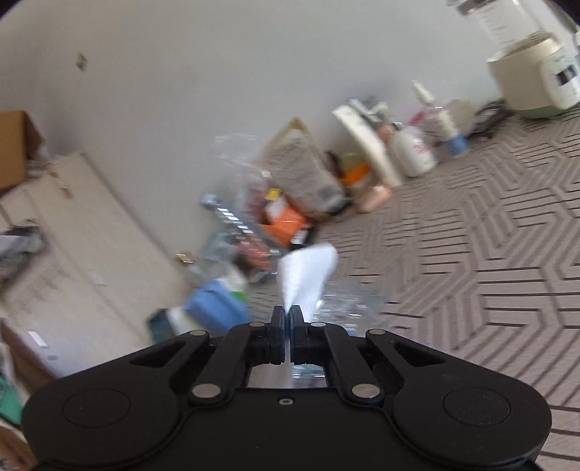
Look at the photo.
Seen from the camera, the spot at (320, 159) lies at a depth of 55.8 cm.
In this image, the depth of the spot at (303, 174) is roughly 58.3 cm.
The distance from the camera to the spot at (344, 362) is 6.9 cm.
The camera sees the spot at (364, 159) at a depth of 56.1 cm.
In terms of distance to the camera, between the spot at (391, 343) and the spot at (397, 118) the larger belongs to the spot at (397, 118).
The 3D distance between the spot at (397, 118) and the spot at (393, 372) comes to 62.0 cm.
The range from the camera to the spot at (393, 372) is 6.5 cm.
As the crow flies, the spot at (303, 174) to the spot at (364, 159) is 14.2 cm.
